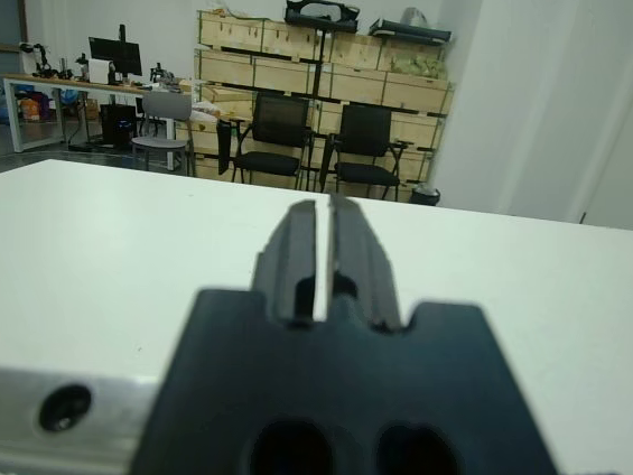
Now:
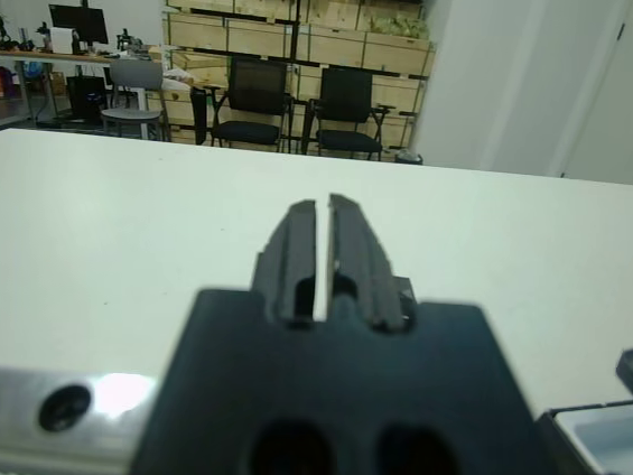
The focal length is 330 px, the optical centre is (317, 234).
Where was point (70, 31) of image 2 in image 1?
[107, 63]
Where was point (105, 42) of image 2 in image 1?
[139, 74]
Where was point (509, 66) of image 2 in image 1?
[527, 107]
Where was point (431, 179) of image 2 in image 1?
[454, 224]
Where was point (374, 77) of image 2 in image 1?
[393, 114]
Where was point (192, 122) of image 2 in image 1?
[216, 152]
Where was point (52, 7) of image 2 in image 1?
[91, 40]
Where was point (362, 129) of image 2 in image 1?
[380, 163]
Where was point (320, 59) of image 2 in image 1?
[342, 96]
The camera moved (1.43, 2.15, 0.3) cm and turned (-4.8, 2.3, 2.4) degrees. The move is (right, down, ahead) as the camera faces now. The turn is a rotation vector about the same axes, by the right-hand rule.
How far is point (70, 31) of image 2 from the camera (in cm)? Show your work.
Same point in image 1: (107, 63)
Lens distortion: small
Corrected for the turn = (107, 63) rotated by (4.8, -2.3, -2.4) degrees = (69, 31)
Disparity in x = 69 - 70 = -1 px, too small to triangulate
Depth by eye: about 279.9 cm
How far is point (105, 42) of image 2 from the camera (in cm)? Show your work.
Same point in image 1: (139, 74)
Lens distortion: small
Corrected for the turn = (139, 74) rotated by (4.8, -2.3, -2.4) degrees = (105, 42)
Disparity in x = 105 - 105 = 0 px, too small to triangulate
Depth by eye: about 306.3 cm
